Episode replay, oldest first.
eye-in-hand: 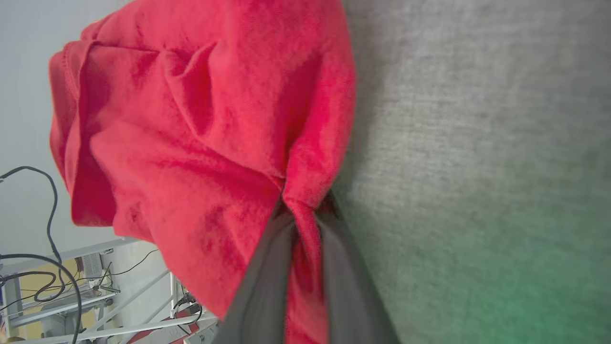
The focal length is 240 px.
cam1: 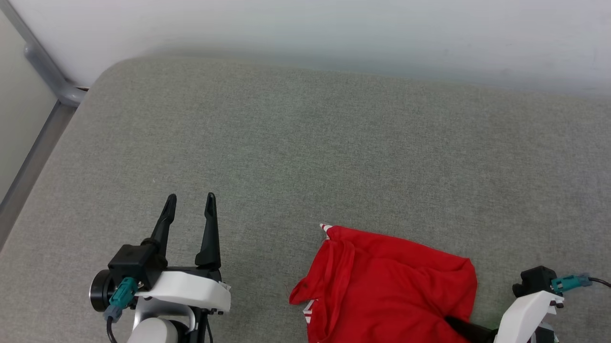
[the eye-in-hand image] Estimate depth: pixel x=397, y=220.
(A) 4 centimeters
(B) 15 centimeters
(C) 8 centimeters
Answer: C
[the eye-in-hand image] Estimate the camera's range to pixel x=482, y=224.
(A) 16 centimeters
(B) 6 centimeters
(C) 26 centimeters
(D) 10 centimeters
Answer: B
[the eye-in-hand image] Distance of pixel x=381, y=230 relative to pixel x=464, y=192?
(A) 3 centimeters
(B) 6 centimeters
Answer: A
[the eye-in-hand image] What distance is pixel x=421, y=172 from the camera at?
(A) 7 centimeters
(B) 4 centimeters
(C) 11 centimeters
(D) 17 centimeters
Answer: A
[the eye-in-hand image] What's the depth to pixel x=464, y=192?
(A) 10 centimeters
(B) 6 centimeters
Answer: B
